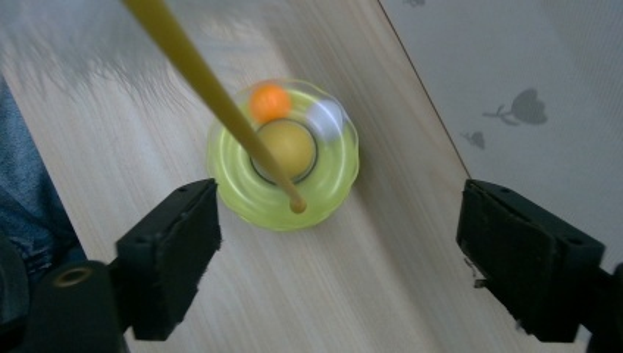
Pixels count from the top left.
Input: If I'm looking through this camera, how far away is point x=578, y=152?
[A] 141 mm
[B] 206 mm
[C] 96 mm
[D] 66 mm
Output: A
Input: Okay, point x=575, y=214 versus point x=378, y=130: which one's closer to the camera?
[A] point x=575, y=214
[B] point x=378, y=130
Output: A
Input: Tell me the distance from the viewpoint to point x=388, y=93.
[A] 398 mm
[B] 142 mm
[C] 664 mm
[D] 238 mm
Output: D
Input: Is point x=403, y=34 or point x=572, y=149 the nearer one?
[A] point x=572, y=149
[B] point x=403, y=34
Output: A
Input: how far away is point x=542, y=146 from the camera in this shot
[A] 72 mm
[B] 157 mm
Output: B
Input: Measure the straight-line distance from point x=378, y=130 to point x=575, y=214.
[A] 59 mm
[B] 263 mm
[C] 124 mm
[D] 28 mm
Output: C
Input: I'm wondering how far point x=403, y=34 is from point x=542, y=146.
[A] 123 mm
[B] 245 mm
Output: A
